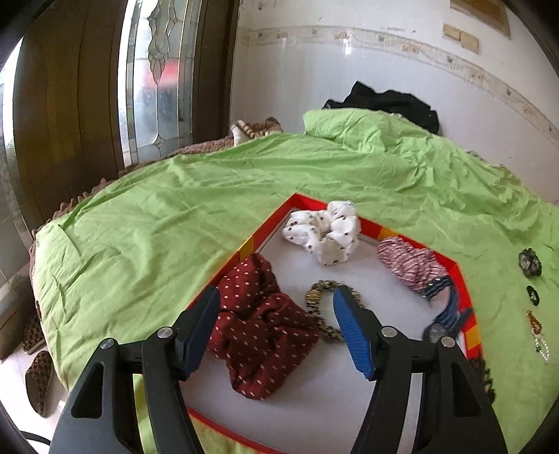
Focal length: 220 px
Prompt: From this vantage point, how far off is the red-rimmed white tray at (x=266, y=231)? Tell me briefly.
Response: Roughly 227 mm from the viewpoint.

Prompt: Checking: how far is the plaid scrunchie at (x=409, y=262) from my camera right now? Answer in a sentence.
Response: Its depth is about 202 mm.

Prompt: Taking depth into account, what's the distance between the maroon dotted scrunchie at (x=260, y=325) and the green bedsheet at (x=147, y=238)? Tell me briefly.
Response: ~165 mm

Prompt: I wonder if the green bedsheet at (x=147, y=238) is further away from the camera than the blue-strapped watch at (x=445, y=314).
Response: yes

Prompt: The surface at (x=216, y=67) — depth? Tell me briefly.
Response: 773 mm.

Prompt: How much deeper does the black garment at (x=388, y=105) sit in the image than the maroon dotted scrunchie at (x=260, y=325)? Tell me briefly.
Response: by 422 mm

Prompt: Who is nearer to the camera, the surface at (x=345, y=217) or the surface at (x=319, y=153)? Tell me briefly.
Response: The surface at (x=345, y=217), it seems.

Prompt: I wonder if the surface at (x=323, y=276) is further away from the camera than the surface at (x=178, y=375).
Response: yes

